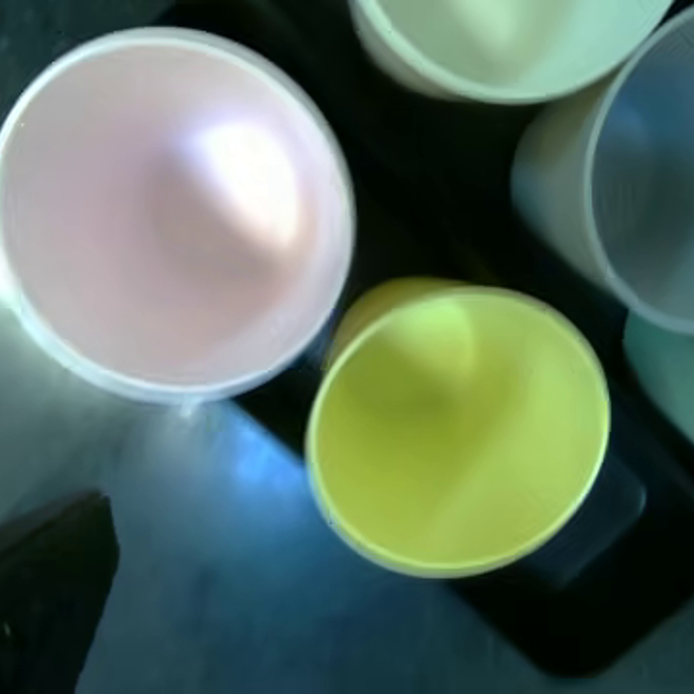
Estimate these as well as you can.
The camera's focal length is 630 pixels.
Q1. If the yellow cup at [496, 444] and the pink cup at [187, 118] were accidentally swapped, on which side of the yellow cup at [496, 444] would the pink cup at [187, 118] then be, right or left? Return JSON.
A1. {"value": "right"}

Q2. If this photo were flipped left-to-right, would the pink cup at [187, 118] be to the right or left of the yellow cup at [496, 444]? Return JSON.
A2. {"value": "right"}

